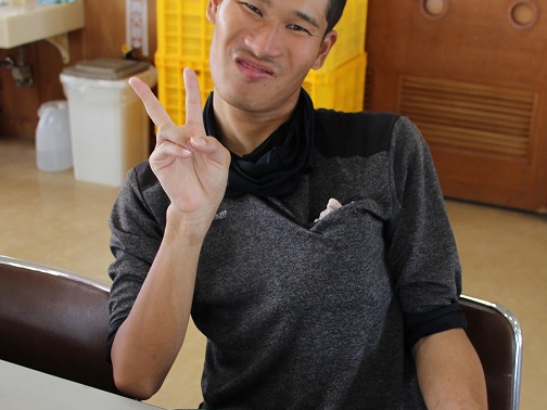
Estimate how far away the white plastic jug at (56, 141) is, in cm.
433.2
